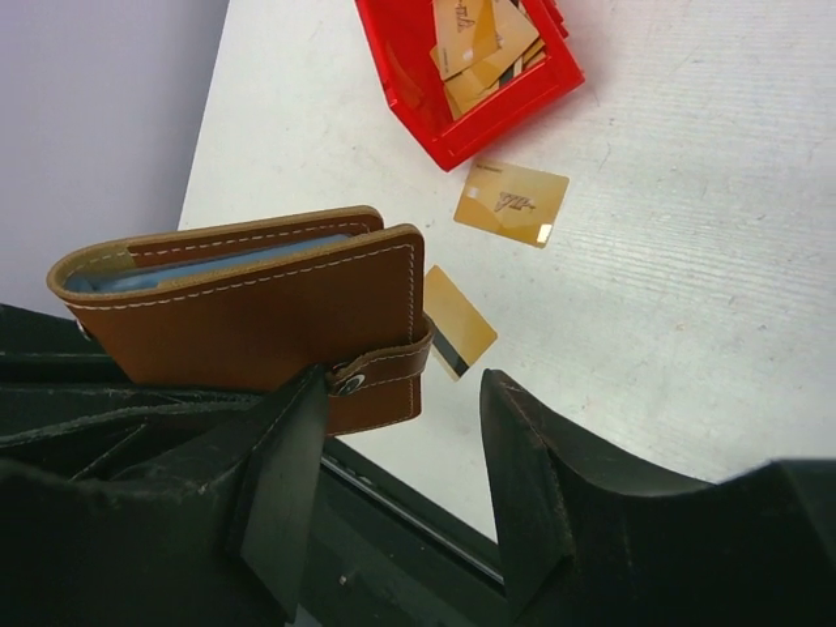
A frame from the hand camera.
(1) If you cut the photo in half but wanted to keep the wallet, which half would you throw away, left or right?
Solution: right
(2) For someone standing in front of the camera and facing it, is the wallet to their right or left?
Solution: right
